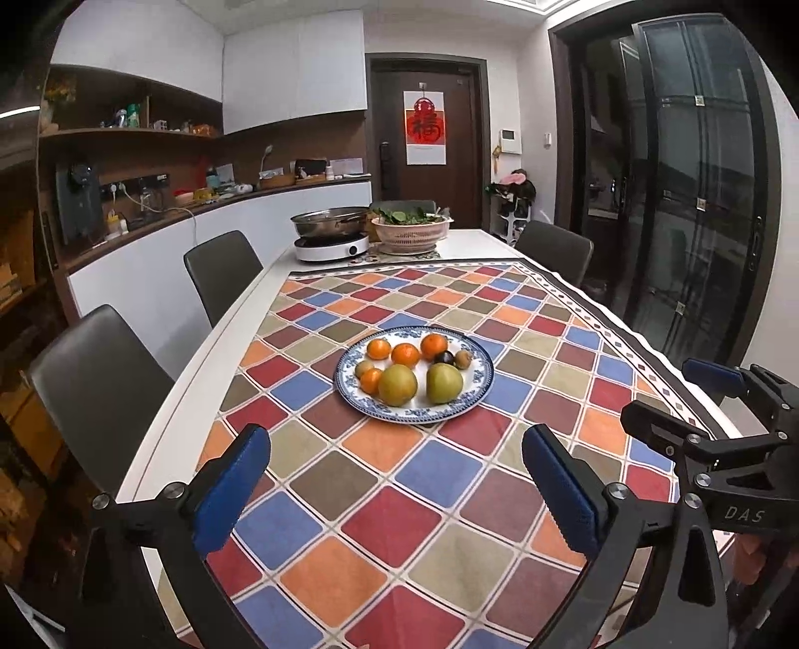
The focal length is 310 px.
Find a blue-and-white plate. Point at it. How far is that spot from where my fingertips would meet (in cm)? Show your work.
Where the fingertips would meet: pixel (395, 419), depth: about 13.1 cm
Blue-and-white plate: pixel (478, 377), depth: about 40.3 cm
Ahead = object depth - fingertip depth = 40.3 - 13.1 = 27.2 cm
Right of the fingertips: about 11.1 cm
Down from the fingertips: about 1.7 cm
Distance = sqrt(ahead^2 + right^2 + down^2) = sqrt(27.2^2 + 11.1^2 + 1.7^2) = 29.4 cm
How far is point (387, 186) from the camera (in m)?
2.310
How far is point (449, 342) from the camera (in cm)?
48.3
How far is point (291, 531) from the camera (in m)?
0.232
